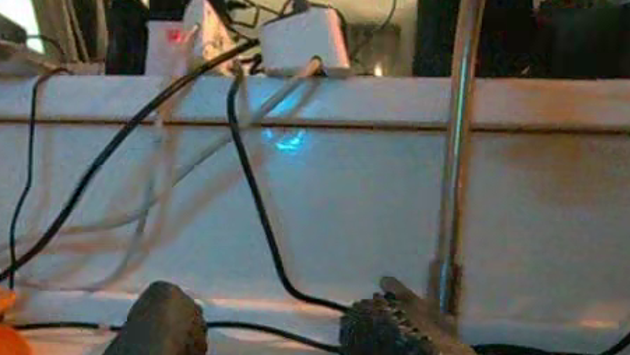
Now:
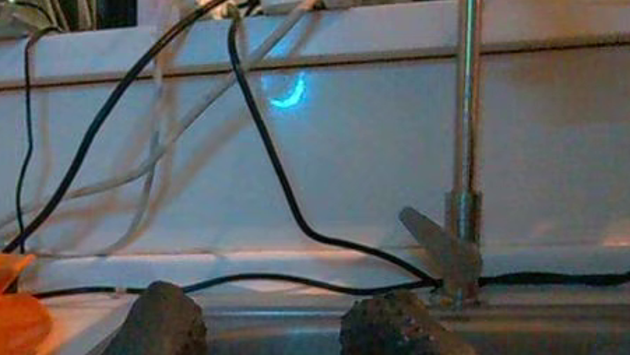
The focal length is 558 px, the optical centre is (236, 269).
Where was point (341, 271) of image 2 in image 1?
[320, 328]
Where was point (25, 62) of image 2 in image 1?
[33, 98]
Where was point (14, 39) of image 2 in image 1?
[24, 77]
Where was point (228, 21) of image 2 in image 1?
[231, 78]
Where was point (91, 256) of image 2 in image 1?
[79, 290]
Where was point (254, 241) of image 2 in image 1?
[240, 290]
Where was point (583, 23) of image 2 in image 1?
[569, 112]
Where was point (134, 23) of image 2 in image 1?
[142, 71]
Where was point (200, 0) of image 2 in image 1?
[207, 55]
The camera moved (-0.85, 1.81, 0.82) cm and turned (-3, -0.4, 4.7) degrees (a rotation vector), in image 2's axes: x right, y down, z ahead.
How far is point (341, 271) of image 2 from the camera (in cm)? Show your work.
Match in image 1: (320, 328)
Lens distortion: small
Corrected for the turn = (320, 328) rotated by (3, 0.4, -4.7) degrees = (327, 291)
Parallax in y = 291 - 271 = 20 px
Pixels from centre = 291 - 269 = 22 px
Depth = (focal length · move down - pixels from centre · move ahead) / parallax = (558 · 1.81 - 22 · 0.82) / 20 = (1009.98 - 18.04) / 20 = 991.94 / 20 = 49.6 cm
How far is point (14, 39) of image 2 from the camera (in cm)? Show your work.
Match in image 1: (24, 77)
Lens distortion: small
Corrected for the turn = (24, 77) rotated by (3, 0.4, -4.7) degrees = (8, 63)
Parallax in y = 63 - 39 = 24 px
Pixels from centre = 63 - 269 = -206 px
Depth = (focal length · move down - pixels from centre · move ahead) / parallax = (558 · 1.81 - (-206) · 0.82) / 24 = (1009.98 - (-168.92)) / 24 = 1178.9 / 24 = 49.1 cm
